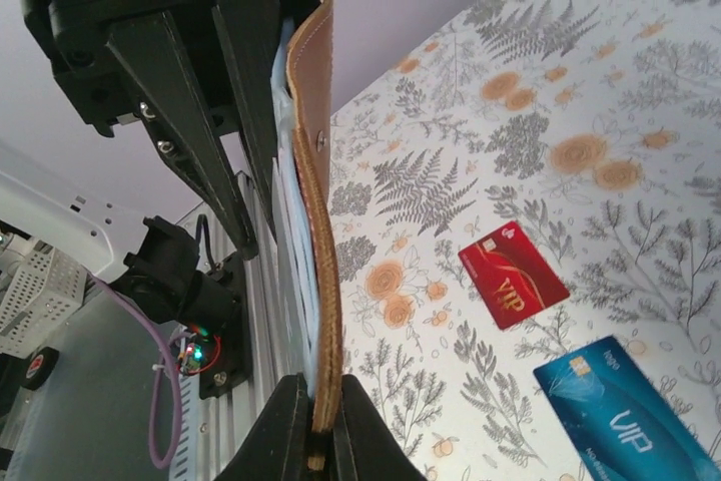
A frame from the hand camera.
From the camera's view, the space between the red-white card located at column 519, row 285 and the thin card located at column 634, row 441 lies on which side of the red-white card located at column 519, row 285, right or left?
right
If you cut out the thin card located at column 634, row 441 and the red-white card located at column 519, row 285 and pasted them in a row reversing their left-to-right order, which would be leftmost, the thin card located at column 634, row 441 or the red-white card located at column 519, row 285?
the thin card
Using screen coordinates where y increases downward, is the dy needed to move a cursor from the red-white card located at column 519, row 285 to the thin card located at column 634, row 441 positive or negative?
positive
